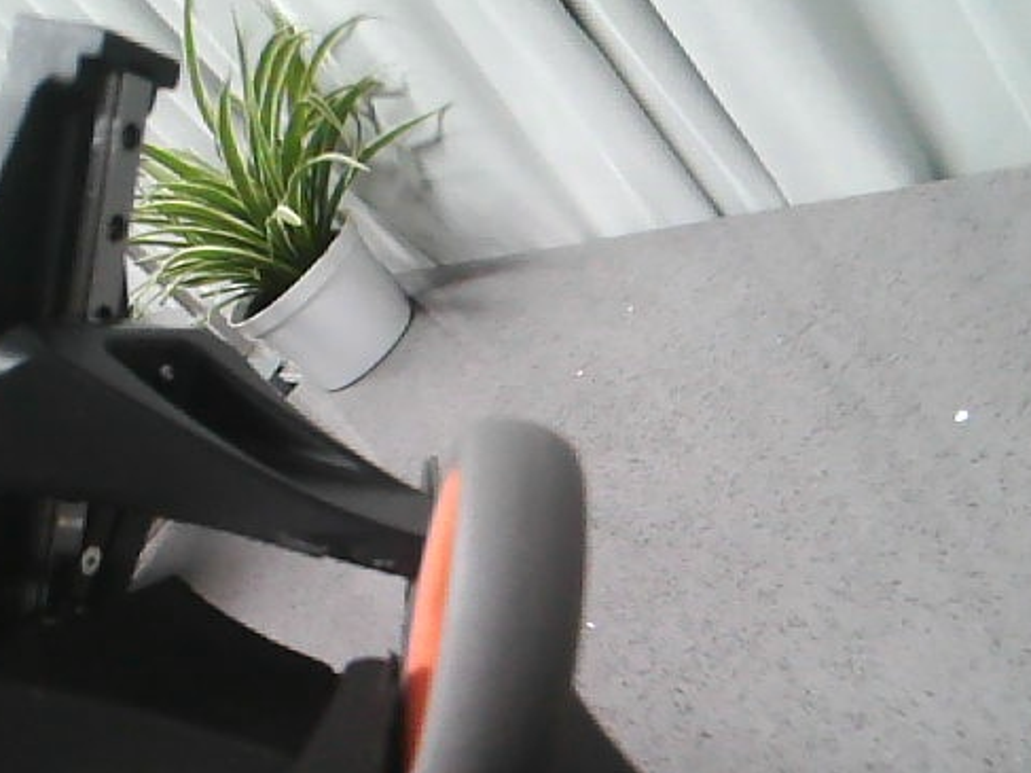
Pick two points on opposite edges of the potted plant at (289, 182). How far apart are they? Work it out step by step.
Real size ≈ 32.6 cm
Opposite edges: (252, 337), (324, 37)
Size in the image = sqrt((324 - 252)^2 + (337 - 37)^2) = 309 px
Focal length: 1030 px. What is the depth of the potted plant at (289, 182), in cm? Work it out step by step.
Distance from the camera = focal length * real size / size in the image = 1030 * 32.6 / 309 = 108.7 cm
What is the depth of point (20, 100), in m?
0.164
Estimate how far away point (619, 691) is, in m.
0.544
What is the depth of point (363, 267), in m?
1.137
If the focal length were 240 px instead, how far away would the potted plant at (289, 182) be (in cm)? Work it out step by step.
Distance from the camera = focal length * real size / size in the image = 240 * 32.6 / 309 = 25.3 cm
